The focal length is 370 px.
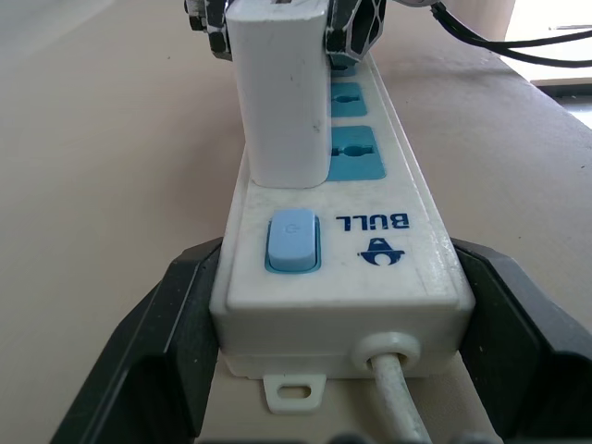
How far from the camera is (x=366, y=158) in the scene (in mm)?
120

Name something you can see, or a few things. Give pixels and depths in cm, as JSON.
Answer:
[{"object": "blue switch", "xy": [291, 243], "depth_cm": 8.8}, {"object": "power strip", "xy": [342, 259], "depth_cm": 8.8}]

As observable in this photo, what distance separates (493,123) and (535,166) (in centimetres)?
4.4

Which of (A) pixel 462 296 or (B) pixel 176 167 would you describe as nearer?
(A) pixel 462 296

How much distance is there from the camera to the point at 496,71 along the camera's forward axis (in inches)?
10.10

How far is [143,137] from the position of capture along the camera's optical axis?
0.214 metres

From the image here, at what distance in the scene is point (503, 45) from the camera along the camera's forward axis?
0.879 ft

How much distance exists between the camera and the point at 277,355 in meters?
0.090

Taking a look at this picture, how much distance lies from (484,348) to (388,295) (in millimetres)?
22

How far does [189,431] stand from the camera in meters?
0.070

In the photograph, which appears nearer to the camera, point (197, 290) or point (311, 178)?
point (197, 290)

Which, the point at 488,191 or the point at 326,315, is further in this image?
the point at 488,191

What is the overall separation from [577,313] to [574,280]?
0.56 inches

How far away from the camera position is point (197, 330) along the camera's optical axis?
0.073 metres

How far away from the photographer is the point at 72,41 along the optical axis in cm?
38.4

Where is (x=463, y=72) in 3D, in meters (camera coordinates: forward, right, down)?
(0.258, 0.120, -0.108)

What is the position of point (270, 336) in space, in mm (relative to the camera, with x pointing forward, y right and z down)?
(84, -6, 26)

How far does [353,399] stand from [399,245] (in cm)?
4.4
